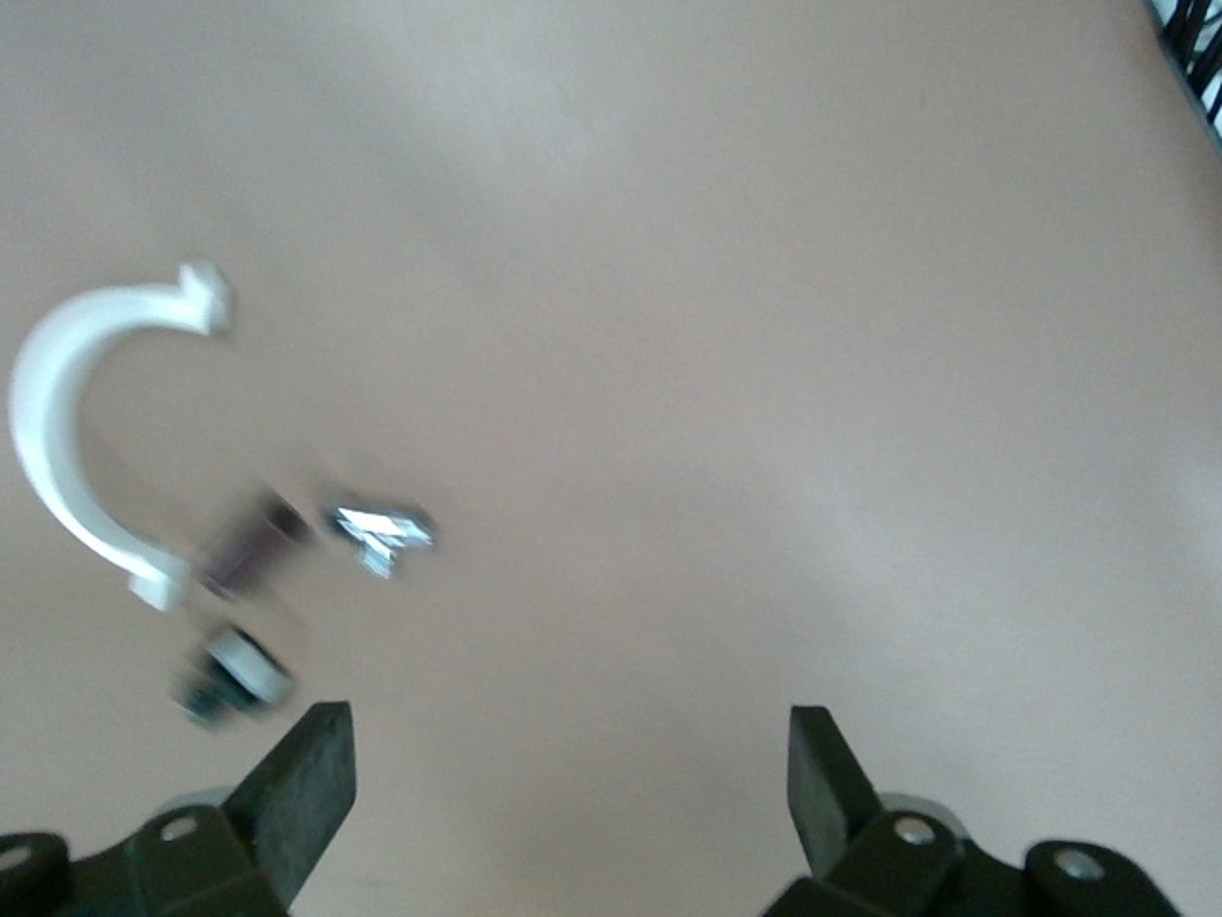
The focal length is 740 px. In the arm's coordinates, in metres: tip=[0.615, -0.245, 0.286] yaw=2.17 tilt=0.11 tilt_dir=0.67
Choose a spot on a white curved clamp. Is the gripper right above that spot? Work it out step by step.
White curved clamp: at (65, 344)
Going straight down, the gripper lands at: (596, 477)
Gap right in the picture ≈ -0.294 m
Gap up in the picture ≈ 0.087 m
Picture right, in the arm's axes = (cos(yaw), sin(yaw)) = (cos(2.17), sin(2.17)) = (-0.564, 0.826)
Picture up, in the arm's axes = (-sin(yaw), cos(yaw)) = (-0.826, -0.564)
Move = gap right × picture right + gap up × picture up = -0.294 × (-0.564, 0.826) + 0.087 × (-0.826, -0.564) = (0.094, -0.292) m
New position = tip + move = (0.615, -0.245) + (0.094, -0.292) = (0.709, -0.537) m
Length of the move = √(0.094² + (-0.292)²) = 0.307 m
Lined up (within 0.02 m)? 0.307 ≥ 0.02, so no
